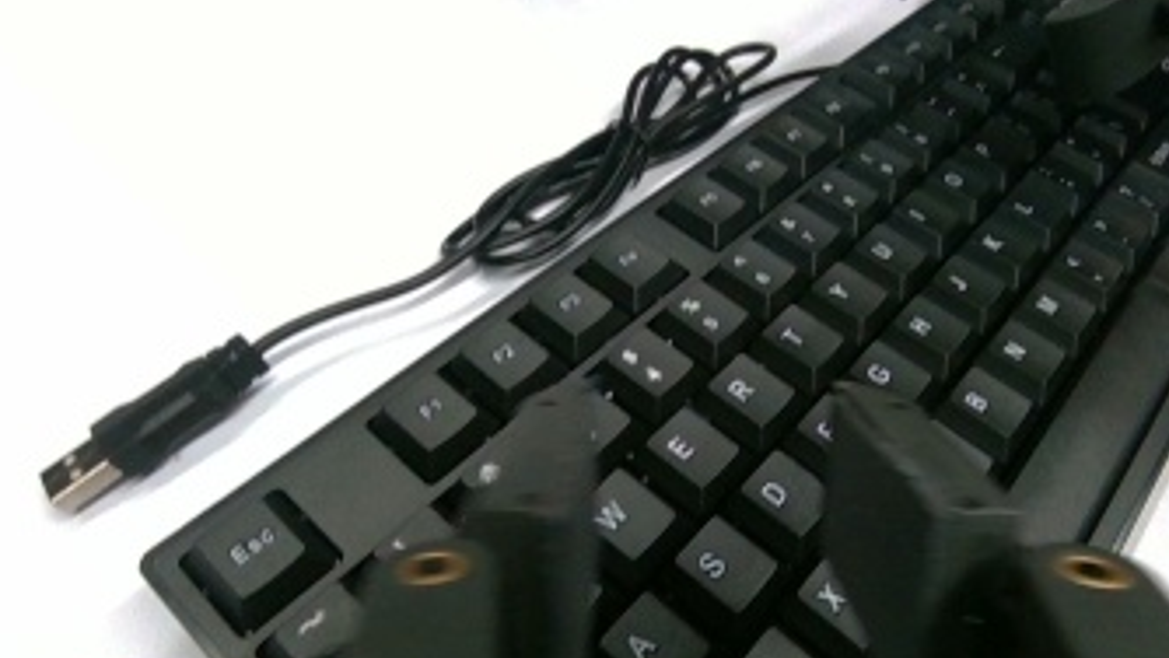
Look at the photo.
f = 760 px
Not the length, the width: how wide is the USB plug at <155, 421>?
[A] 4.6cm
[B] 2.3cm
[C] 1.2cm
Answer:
[C]
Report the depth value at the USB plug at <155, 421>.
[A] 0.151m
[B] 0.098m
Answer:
[A]
